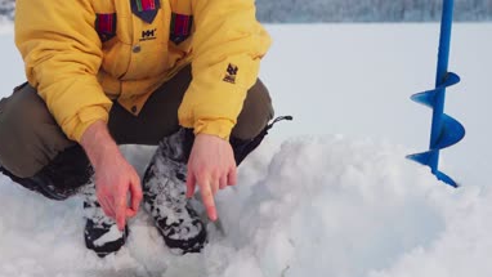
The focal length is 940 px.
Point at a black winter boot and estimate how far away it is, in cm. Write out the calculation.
Pixel: (173, 196)
Opposite edges: (164, 139), (183, 253)
Size in pixels = sqrt((183 - 164)^2 + (253 - 139)^2) = 116 px
True size ≈ 26.5 cm
Depth = focal length * true size / size in pixels = 940 * 26.5 / 116 = 214.7 cm
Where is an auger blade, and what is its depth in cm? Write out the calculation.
Pixel: (433, 93)
Opposite edges: (416, 102), (459, 76)
Size in pixels = sqrt((459 - 416)^2 + (102 - 76)^2) = 50 px
True size ≈ 13.1 cm
Depth = focal length * true size / size in pixels = 940 * 13.1 / 50 = 246.3 cm
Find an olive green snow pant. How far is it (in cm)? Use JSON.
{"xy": [157, 119], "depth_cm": 217.7}
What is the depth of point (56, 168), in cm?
208.1
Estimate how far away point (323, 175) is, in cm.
203.3
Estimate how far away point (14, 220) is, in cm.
222.7
